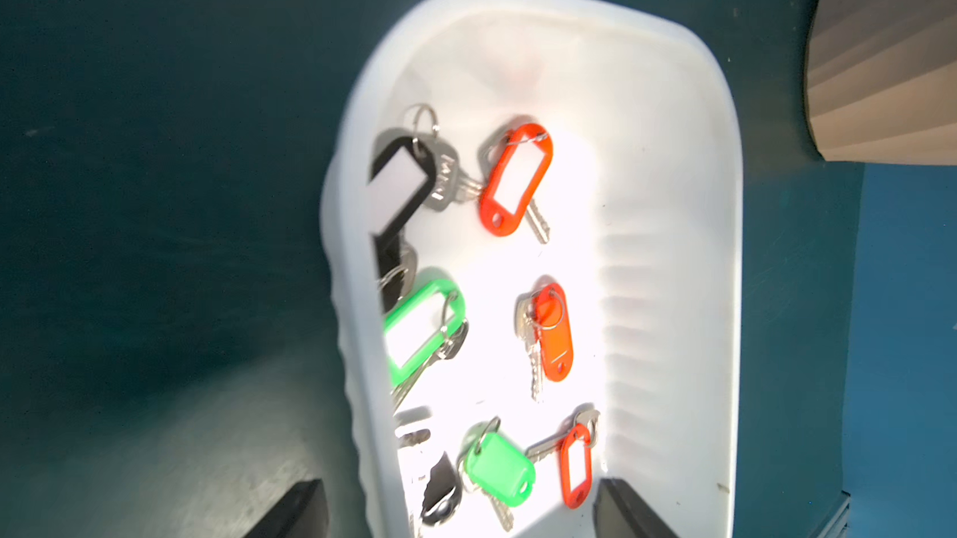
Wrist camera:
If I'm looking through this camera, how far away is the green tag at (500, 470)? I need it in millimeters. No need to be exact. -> about 176 mm
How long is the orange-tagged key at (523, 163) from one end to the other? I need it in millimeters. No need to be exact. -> about 48 mm
